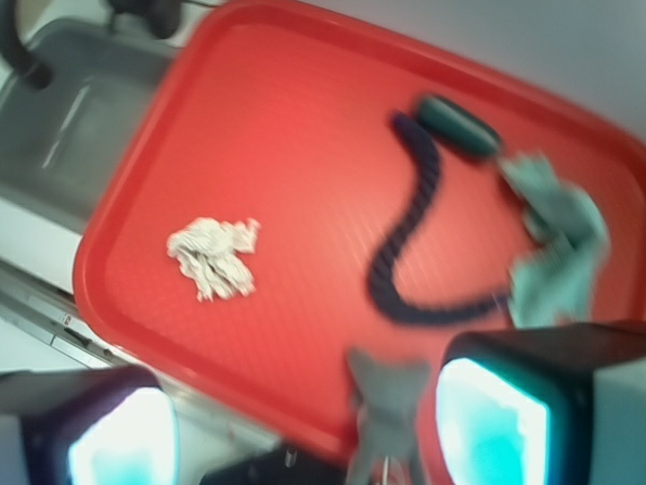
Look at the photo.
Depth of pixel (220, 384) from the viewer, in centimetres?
It's roughly 23.7 centimetres from the lens.
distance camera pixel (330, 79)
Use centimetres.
27.5 centimetres from the camera.
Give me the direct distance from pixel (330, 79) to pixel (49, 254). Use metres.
That's roughly 0.255 metres.
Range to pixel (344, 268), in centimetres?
The depth is 25.5 centimetres.
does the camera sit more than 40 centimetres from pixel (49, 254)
no
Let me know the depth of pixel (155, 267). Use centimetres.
25.4 centimetres, roughly.
